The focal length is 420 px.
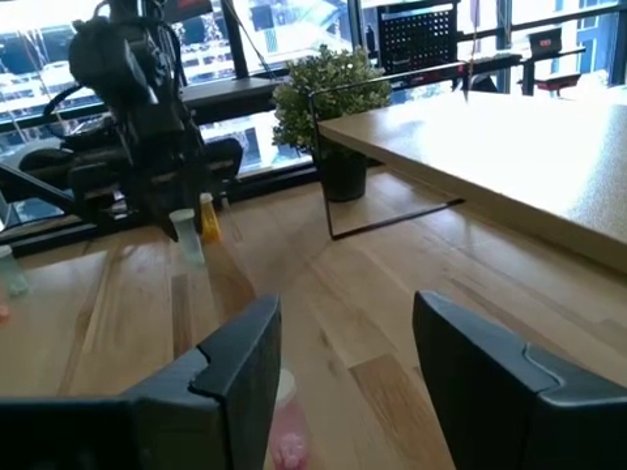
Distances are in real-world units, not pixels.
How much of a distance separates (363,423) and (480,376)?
23.1 centimetres

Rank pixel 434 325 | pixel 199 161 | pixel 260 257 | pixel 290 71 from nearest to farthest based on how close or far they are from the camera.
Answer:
1. pixel 434 325
2. pixel 199 161
3. pixel 260 257
4. pixel 290 71

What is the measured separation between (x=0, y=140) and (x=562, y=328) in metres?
3.785

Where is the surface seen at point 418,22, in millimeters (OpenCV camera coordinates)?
(597, -1205, 2396)

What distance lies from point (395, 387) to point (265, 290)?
0.635ft

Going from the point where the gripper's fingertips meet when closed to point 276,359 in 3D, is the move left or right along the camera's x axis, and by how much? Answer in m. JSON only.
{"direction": "left", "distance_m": 0.019}

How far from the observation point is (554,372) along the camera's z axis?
65 mm

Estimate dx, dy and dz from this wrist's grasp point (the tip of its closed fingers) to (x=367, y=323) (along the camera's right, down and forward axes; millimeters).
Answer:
(38, 60, 269)

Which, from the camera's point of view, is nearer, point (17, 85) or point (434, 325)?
point (434, 325)

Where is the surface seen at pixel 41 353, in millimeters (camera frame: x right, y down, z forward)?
(-269, 117, 414)

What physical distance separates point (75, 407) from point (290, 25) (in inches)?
142.66

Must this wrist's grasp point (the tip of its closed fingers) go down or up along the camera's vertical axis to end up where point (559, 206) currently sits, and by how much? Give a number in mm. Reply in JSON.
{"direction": "up", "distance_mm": 31}

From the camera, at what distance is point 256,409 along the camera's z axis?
2.99 inches

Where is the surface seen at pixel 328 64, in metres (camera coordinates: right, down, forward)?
(0.020, -0.228, 0.567)

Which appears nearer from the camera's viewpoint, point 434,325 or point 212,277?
point 434,325

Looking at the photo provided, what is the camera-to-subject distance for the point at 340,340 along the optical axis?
0.364 m

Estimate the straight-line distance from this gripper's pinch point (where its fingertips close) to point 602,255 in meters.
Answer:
0.119

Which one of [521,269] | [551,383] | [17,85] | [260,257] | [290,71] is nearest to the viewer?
[551,383]

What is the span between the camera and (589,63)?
171.43 inches

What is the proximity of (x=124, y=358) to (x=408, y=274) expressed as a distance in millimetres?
286

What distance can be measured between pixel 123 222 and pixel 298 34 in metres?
3.026

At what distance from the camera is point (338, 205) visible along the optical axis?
65.1cm

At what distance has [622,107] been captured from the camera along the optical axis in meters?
0.338

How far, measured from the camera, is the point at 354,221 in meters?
0.590

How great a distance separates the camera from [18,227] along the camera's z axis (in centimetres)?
74.1

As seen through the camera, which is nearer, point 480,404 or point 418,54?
point 480,404

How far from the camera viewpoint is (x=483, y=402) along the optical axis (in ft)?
0.238
